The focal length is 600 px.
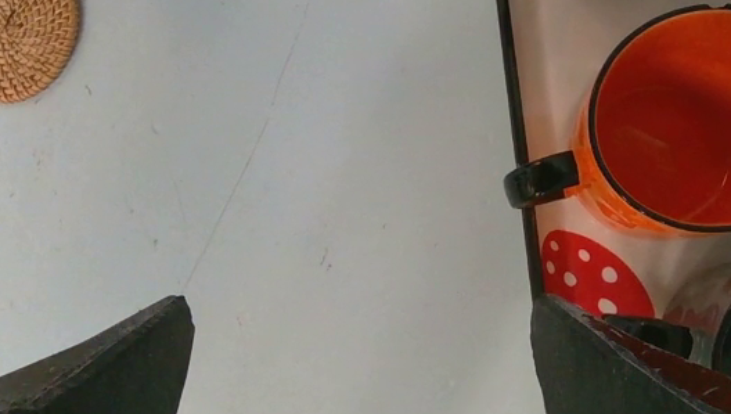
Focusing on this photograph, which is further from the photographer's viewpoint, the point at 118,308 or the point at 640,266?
the point at 118,308

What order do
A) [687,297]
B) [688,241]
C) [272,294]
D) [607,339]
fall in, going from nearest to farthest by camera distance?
[607,339] < [687,297] < [688,241] < [272,294]

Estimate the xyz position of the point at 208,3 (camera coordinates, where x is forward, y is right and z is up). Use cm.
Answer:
(36.9, -9.6, 12.4)

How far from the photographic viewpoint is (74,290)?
0.37 m

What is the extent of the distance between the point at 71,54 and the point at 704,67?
1.185 ft

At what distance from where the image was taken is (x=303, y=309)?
33.7cm

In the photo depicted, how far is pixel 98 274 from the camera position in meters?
0.36

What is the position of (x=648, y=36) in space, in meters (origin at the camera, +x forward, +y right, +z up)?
(0.237, 0.111, 0.067)

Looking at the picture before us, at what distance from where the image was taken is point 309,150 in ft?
1.14

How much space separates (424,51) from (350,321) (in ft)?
0.52

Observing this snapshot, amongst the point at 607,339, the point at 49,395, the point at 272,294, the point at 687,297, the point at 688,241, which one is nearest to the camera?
the point at 49,395

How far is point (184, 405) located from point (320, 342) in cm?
9.1

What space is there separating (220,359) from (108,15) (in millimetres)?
228

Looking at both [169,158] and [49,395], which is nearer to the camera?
[49,395]

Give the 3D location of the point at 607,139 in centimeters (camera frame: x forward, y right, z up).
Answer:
(31.2, 12.5, 3.5)

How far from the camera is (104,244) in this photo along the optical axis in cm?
36.5

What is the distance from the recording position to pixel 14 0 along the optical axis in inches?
15.50

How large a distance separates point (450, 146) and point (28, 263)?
0.27 metres

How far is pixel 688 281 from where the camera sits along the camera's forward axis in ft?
0.96

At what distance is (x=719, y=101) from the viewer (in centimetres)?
28.4

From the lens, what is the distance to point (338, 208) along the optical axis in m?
0.34

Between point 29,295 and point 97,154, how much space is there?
0.327 feet

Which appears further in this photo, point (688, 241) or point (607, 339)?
point (688, 241)
